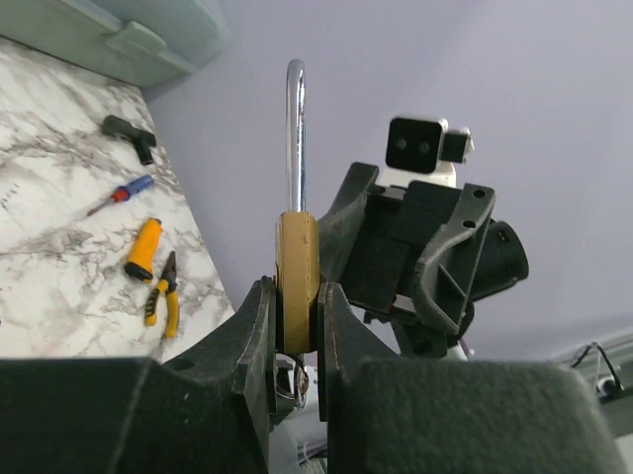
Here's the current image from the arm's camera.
[INFO] the spot at (209, 88) z-depth: 77.8 centimetres
[INFO] the spot at (164, 224) z-depth: 66.3 centimetres
[INFO] the spot at (332, 211) z-depth: 23.3 centimetres
[INFO] the spot at (592, 239) z-depth: 70.4 centimetres
[INFO] the spot at (440, 133) z-depth: 28.6 centimetres
[INFO] the spot at (301, 291) z-depth: 12.3 centimetres
[INFO] measured distance the spot at (592, 239) to the spot at (301, 291): 77.2 centimetres
[INFO] true distance the spot at (209, 88) to the spot at (541, 223): 69.5 centimetres
